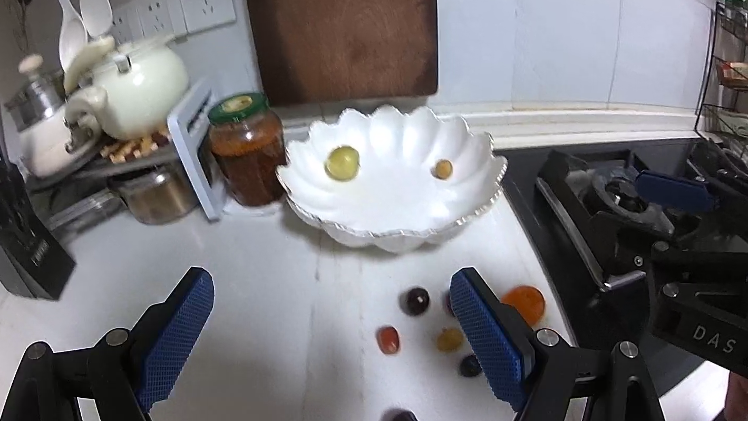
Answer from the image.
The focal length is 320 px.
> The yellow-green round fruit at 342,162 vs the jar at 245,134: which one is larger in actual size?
jar
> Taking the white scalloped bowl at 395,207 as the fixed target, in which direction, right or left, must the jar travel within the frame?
right
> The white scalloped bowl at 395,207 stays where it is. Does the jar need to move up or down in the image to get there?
down
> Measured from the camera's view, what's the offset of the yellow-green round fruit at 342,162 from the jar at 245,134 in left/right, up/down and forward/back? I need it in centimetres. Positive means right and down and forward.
[+12.1, +3.3, +5.2]
